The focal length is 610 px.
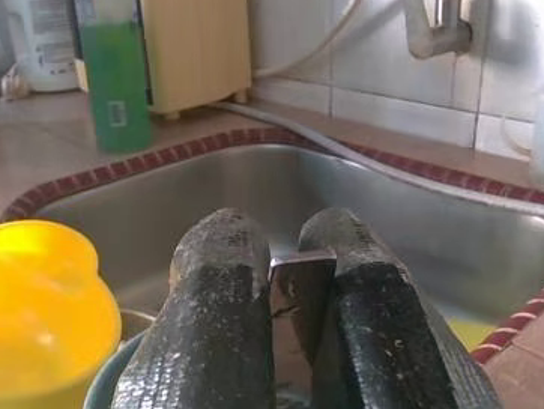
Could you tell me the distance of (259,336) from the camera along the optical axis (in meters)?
0.063

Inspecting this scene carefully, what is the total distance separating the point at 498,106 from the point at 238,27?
32.9 cm

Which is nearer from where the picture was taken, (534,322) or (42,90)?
(534,322)

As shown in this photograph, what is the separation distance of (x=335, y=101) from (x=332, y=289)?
26.12 inches

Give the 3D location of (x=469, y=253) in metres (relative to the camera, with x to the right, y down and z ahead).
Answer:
(0.174, 0.043, 0.542)

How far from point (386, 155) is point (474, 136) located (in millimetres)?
88

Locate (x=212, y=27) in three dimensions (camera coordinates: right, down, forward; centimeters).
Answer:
(-7.1, -21.1, 71.5)

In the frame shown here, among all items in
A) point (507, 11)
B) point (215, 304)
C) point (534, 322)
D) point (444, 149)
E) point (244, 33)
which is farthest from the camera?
point (244, 33)

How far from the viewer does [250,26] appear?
2.583 ft

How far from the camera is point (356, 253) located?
0.080 metres

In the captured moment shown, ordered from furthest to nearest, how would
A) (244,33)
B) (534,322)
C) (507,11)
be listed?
(244,33) → (507,11) → (534,322)

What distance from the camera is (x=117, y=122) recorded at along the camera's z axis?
61.9 centimetres

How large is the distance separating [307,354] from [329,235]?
1.7 cm

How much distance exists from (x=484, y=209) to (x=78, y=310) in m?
0.364

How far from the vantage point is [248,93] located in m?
0.805

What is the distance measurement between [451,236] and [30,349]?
0.392 m

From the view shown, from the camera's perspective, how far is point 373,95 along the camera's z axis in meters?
0.681

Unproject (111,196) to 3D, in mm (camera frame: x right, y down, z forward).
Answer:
(-159, -9, 594)

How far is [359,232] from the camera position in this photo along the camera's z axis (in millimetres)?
89

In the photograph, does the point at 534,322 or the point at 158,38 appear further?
the point at 158,38

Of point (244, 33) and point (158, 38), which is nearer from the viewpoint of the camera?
point (158, 38)

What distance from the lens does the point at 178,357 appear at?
2.39 inches

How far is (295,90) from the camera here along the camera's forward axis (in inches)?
30.18
